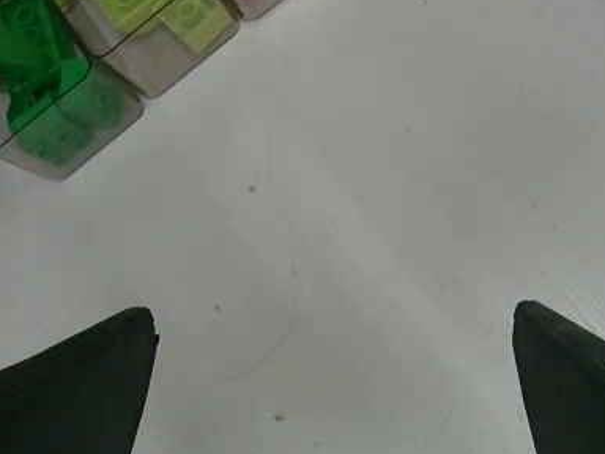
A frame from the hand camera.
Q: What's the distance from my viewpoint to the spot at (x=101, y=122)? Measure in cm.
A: It's about 37.8 centimetres away.
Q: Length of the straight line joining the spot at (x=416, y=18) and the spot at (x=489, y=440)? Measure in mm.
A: Around 238 millimetres.
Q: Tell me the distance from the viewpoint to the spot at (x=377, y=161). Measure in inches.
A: 13.8 inches or so.
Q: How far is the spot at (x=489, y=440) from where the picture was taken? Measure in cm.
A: Maybe 30.5 centimetres.
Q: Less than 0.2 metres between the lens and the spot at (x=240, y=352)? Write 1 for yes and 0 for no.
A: 0
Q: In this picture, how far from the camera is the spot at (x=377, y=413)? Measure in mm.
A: Maybe 322 millimetres.
